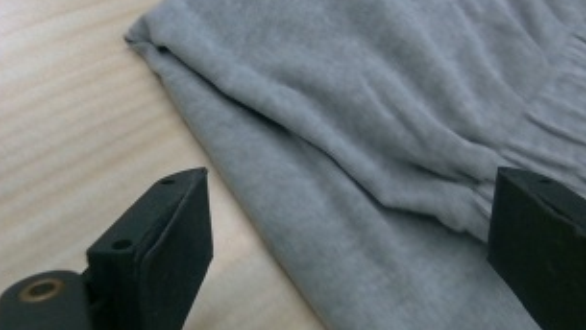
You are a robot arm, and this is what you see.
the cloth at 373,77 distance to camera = 0.158 meters.
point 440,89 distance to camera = 0.156 meters.
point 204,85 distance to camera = 0.162 meters.
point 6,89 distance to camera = 0.157 meters.
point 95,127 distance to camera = 0.155 meters.
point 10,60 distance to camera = 0.164 meters.
